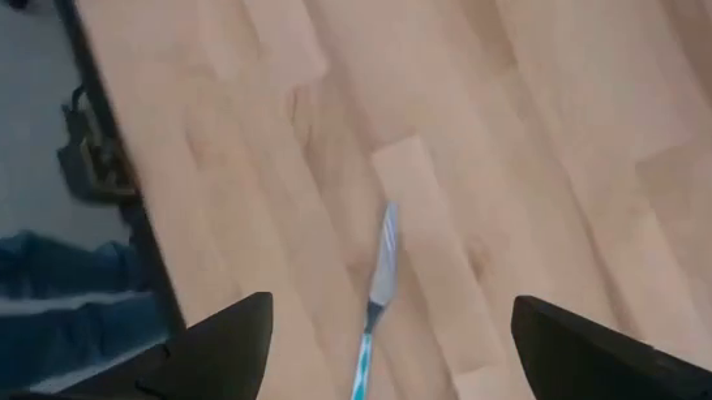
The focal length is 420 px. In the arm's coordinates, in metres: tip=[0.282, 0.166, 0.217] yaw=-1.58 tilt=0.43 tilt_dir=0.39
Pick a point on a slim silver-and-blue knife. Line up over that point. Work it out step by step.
Slim silver-and-blue knife: pixel (360, 390)
Where the gripper would land: (425, 270)
Gap right in the image: about -0.050 m
Gap up in the image: about -0.094 m
Image right, in the arm's axes = (cos(yaw), sin(yaw)) = (cos(-1.58), sin(-1.58)) = (-0.009, -1.000)
Image up, in the arm's axes = (-sin(yaw), cos(yaw)) = (1.000, -0.009)
Move = gap right * image right + gap up * image up = -0.050 * (-0.009, -1.000) + (-0.094) * (1.000, -0.009) = (-0.094, 0.051) m
New position = tip + move = (0.282, 0.166) + (-0.094, 0.051) = (0.188, 0.217) m
Length of the move = sqrt((-0.094)^2 + 0.051^2) = 0.107 m
Lined up before the move (within 0.02 m)? 0.107 >= 0.02, so no
